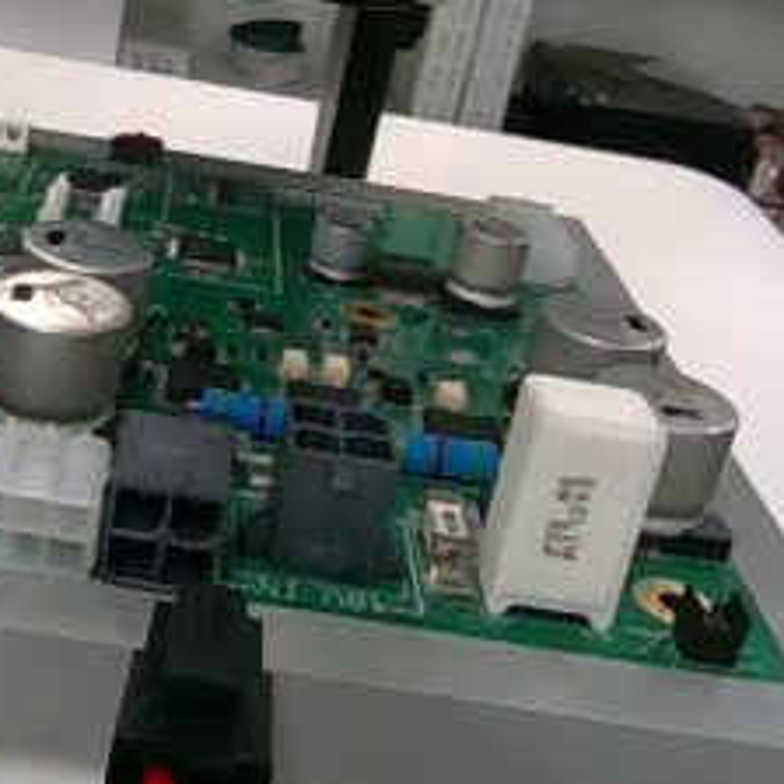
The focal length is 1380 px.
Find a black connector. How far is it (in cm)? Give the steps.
Position in the image: (201, 687)
Edges: (123, 698), (270, 702)
Span in pixels = √((270 − 123)² + (702 − 698)²) = 147 px
Real span ≈ 1.3 cm
Depth = focal length × real span ÷ span in pixels = 1380 × 1.3 ÷ 147 = 12.2 cm
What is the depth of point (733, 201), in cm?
86.6
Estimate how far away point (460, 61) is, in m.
2.602
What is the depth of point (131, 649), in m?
0.135
